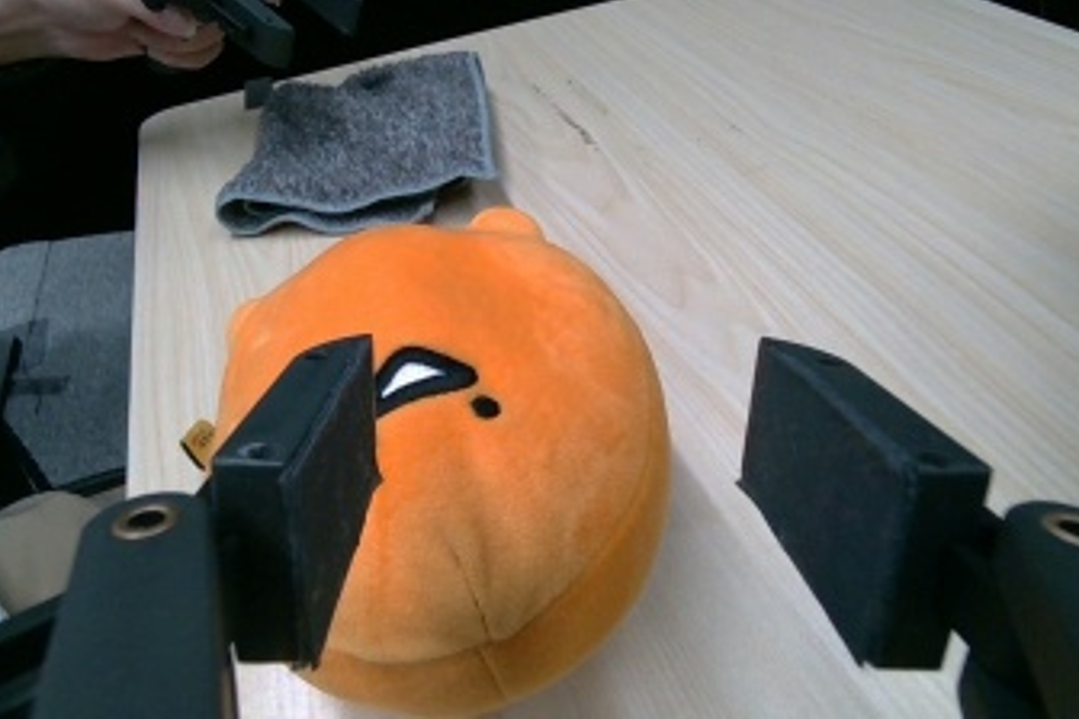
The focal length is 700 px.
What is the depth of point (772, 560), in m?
0.218
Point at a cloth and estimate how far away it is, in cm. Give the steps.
Pixel: (361, 142)
Edge pixels: (245, 164), (490, 129)
Size in pixels = √((490 − 245)² + (164 − 129)²) = 247 px
Real size ≈ 13.8 cm
Depth = focal length × real size / size in pixels = 700 × 13.8 / 247 = 39.1 cm
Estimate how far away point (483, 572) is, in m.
0.135
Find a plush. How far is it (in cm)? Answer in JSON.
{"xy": [489, 335], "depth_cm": 16.0}
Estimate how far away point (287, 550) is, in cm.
7.1
